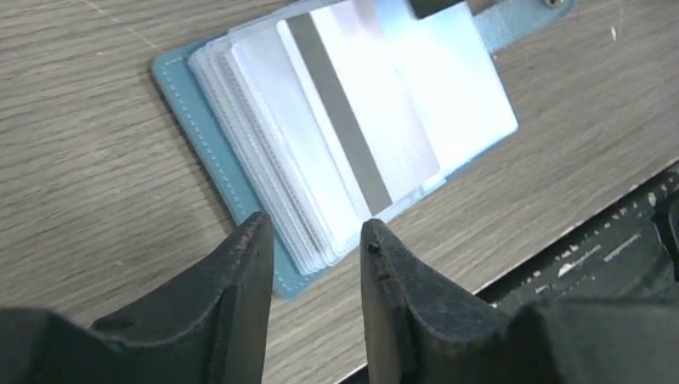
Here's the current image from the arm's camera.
From where the picture was taken, the spot at (456, 288) is about 0.10 m away.
The spot at (456, 288) and the spot at (300, 306) are 0.13 m apart.
Between the spot at (10, 178) and the spot at (146, 77), the distance is 0.06 m.
From the spot at (233, 16) to the spot at (114, 109) it is 0.06 m.
Looking through the camera, the spot at (233, 16) is about 0.21 m away.
The spot at (326, 103) appears at a camera distance of 0.20 m.
By my estimate, the spot at (300, 306) is 0.22 m from the camera.
